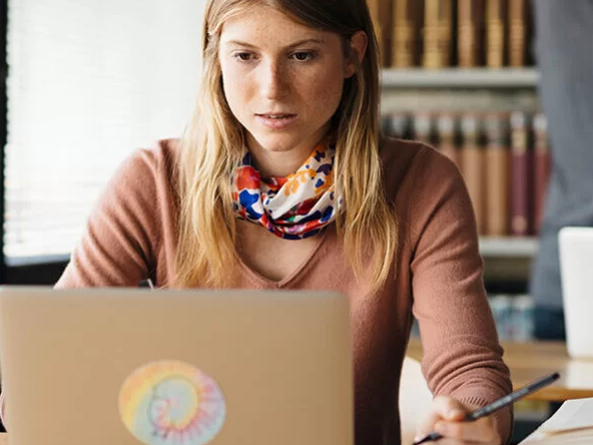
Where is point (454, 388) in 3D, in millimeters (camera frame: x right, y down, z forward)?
(179, 188, 1461)

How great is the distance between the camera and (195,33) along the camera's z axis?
124 inches

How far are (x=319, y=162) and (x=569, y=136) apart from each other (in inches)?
57.6

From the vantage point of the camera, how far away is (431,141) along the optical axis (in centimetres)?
346

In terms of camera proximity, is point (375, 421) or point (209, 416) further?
point (375, 421)

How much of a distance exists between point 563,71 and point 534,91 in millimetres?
644

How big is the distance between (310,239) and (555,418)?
0.52m

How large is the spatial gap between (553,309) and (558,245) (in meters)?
0.15

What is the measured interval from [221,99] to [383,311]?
349mm

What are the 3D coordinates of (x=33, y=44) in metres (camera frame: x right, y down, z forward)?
(-0.56, -0.38, 2.69)

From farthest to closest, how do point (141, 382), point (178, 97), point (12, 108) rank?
point (178, 97)
point (12, 108)
point (141, 382)

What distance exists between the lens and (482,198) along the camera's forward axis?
11.2 ft

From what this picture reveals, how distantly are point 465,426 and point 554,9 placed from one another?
1.92 m

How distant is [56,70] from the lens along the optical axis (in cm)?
276

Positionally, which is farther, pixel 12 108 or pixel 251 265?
pixel 12 108

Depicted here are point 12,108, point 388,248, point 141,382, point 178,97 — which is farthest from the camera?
point 178,97

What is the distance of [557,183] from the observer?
3.06 metres

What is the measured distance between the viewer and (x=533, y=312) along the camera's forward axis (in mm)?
3093

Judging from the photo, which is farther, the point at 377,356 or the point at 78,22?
the point at 78,22

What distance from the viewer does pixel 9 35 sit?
2.62 metres

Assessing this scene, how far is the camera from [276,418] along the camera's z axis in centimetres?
104

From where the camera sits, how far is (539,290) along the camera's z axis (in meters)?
3.05

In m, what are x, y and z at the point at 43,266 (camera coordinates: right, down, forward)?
(-0.55, 0.10, 2.78)
